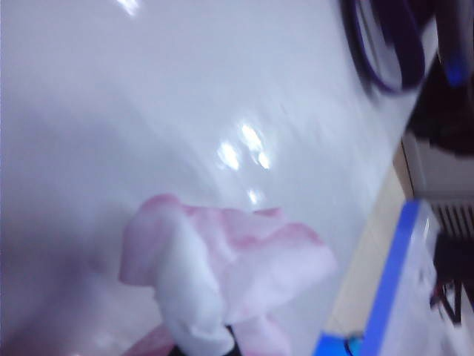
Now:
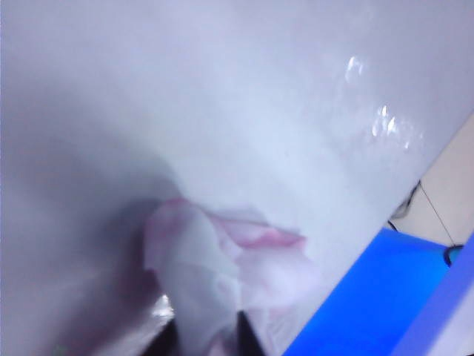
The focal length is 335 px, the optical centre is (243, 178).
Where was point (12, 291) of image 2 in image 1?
out of view
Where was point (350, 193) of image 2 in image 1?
[295, 314]
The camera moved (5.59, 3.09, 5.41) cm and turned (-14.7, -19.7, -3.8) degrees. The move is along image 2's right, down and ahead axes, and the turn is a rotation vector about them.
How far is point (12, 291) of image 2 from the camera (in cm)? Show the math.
In image 1: out of view, so can't triangulate
Depth ≈ 10.4 cm
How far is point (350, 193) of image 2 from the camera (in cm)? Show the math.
In image 1: (295, 314)
Lens distortion: small
With the camera's turn undone = (295, 314) rotated by (14.7, 19.7, 3.8) degrees = (409, 237)
Parallax in x = 409 - 350 = 59 px
Pixels from centre = 409 - 243 = 166 px
Depth = (focal length · move right - pixels from centre · move ahead) / parallax = (335 · 5.59 - 166 · 5.41) / 59 = (1872.65 - 898.06) / 59 = 974.59 / 59 = 16.5 cm
